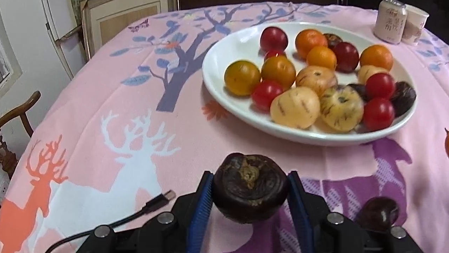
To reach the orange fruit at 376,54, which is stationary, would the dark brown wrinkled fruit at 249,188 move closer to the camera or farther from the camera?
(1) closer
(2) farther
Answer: 2
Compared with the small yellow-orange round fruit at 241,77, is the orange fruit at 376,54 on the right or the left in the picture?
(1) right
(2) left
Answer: 1
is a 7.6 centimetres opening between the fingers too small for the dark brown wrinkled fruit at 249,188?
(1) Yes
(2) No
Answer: 2
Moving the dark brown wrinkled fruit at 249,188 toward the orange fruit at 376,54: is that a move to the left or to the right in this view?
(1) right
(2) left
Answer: 1
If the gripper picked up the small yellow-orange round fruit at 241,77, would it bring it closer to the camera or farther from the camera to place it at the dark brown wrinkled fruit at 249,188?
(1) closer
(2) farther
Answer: 1
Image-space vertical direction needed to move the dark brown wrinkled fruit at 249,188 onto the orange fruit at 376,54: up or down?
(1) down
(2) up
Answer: 2
